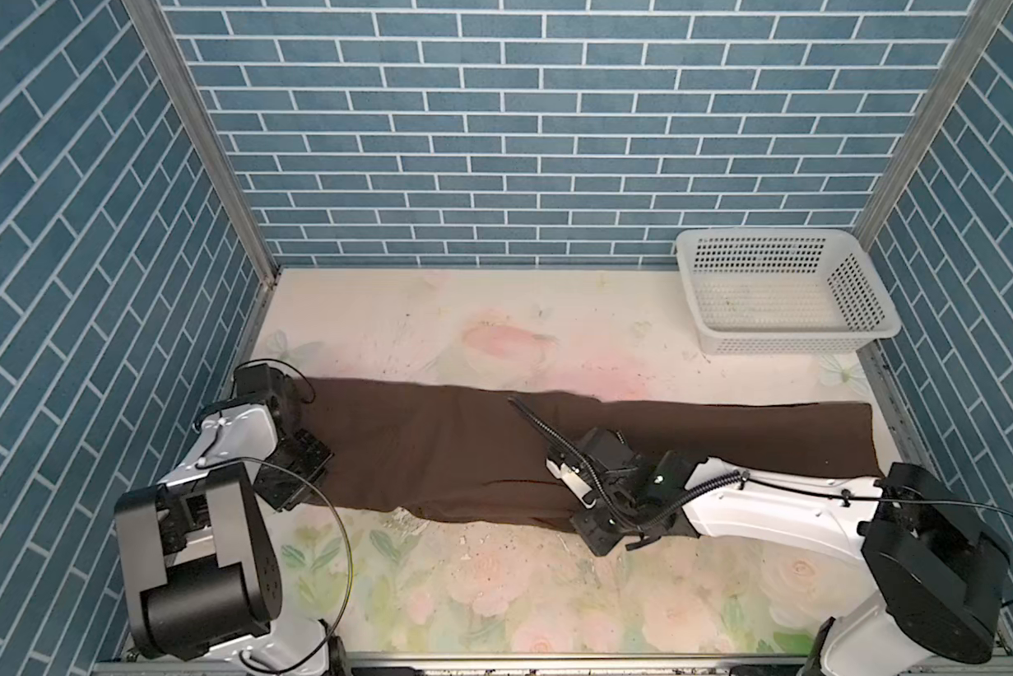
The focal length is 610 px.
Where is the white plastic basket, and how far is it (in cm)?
(778, 291), 120.2 cm
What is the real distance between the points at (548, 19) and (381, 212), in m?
0.480
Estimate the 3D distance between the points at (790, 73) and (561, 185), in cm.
41.3
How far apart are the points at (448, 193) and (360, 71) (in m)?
0.263
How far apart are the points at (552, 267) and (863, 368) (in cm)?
61.9
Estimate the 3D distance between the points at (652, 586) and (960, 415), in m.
0.555
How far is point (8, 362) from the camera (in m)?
0.644
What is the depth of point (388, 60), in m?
0.937
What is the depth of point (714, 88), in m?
0.966
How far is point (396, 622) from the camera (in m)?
0.815
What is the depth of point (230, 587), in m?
0.456
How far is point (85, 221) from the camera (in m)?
0.763
